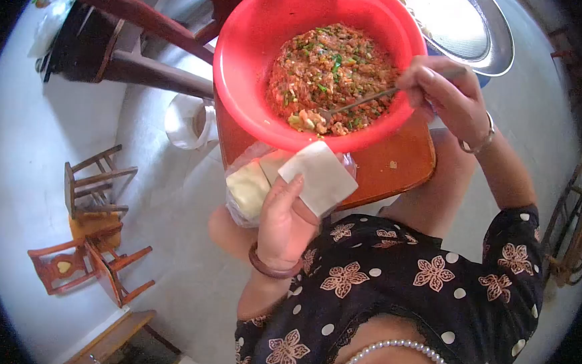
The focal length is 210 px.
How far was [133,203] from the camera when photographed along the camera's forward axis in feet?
3.995

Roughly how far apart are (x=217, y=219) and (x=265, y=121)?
25.5 cm

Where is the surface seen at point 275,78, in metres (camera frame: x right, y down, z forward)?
(-0.026, -0.176, 0.320)

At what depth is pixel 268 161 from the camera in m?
0.306

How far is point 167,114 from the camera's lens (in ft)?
2.344

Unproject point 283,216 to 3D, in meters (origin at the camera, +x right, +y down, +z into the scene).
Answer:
(-0.008, 0.038, 0.227)

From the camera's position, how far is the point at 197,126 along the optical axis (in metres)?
0.889

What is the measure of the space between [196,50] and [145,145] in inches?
39.73

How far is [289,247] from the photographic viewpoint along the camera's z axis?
0.248 m

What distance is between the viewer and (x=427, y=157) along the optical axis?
1.081 ft

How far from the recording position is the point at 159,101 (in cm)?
97.1

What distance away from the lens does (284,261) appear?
246 millimetres

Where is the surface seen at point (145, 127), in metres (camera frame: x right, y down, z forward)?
(-0.930, -0.344, 1.036)

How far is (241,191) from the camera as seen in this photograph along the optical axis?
0.318 metres
